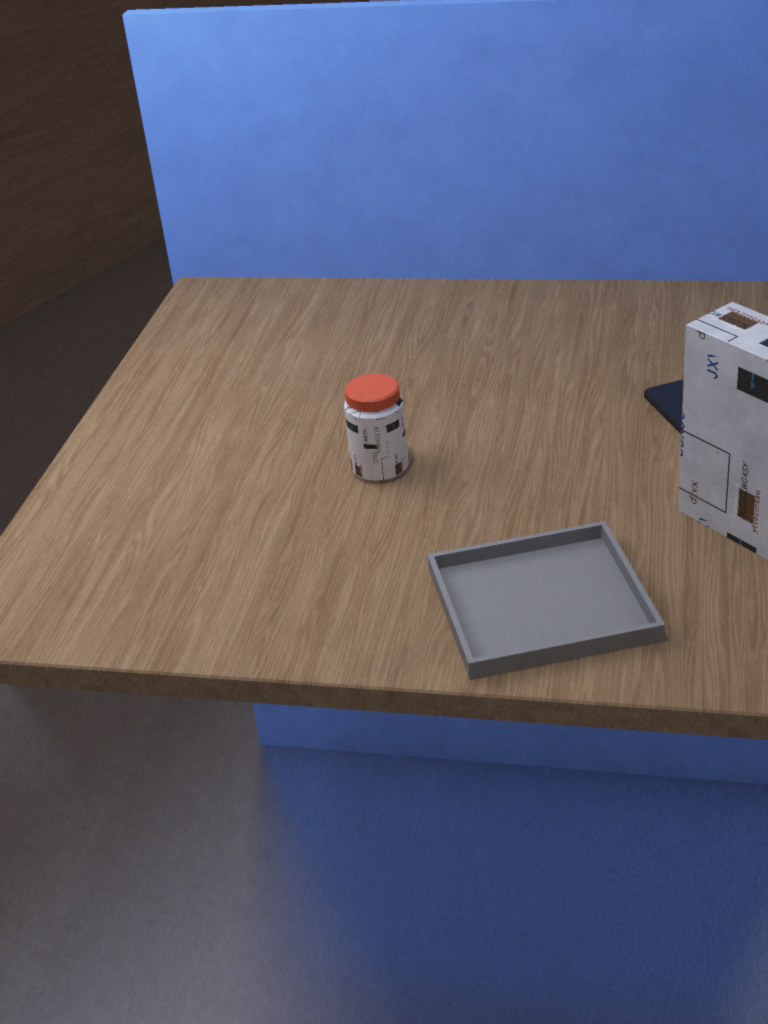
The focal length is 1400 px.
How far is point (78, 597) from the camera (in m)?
1.353
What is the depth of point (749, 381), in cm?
123.0
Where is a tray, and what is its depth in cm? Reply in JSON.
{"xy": [542, 599], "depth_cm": 128.5}
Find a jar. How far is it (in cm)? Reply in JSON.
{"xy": [376, 427], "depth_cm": 142.6}
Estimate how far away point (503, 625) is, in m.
1.259
